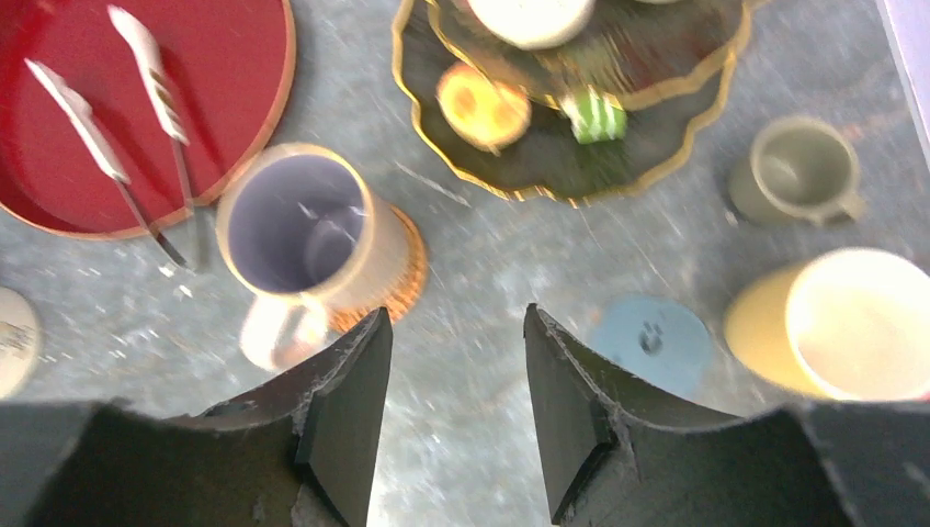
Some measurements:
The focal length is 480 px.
How far is the red tray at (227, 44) from my fingertips in millimetres?
Answer: Straight-line range from the fingertips to the red tray: 396 mm.
I need to know whether the woven coaster at (405, 293) is less than 300 mm from the hand's fingertips. Answer yes or no.
Answer: Yes.
Where along the depth axis is the small grey mug at (795, 178), counting from the camera in millimetres?
Answer: Measured from the camera, the small grey mug at (795, 178) is 345 mm away.
